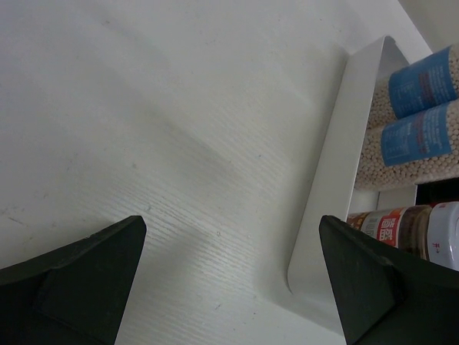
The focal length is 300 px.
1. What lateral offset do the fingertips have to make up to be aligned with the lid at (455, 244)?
Just about 13.2 cm to the right.
